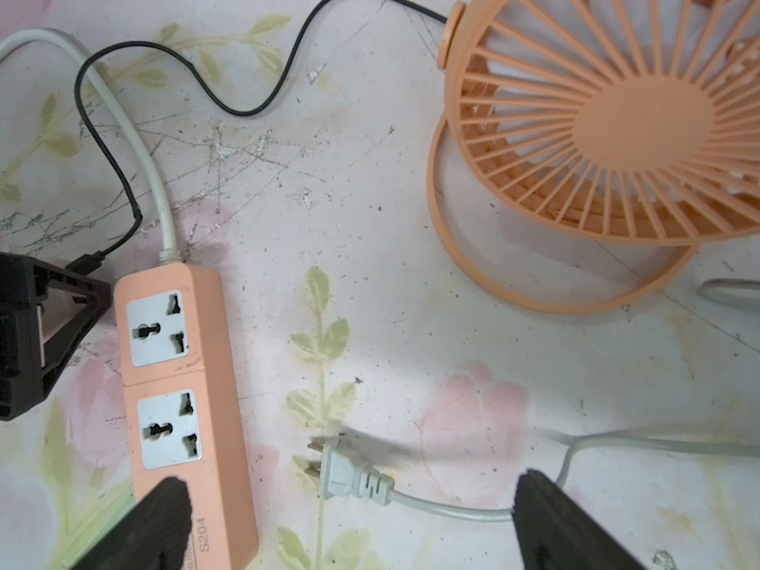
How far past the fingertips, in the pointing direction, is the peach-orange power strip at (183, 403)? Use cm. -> 9.2
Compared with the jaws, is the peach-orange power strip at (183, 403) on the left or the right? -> left
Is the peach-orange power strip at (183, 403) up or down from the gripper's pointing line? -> down
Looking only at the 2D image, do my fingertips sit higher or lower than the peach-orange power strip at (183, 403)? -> lower
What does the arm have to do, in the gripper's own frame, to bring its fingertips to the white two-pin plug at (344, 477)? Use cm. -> left 0.3 / down 8.5 / forward 7.0
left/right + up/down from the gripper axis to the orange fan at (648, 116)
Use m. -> right 0.094 / up 0.075
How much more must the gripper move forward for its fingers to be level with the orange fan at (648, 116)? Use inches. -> 2.7
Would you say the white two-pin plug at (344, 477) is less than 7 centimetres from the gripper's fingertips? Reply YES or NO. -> NO
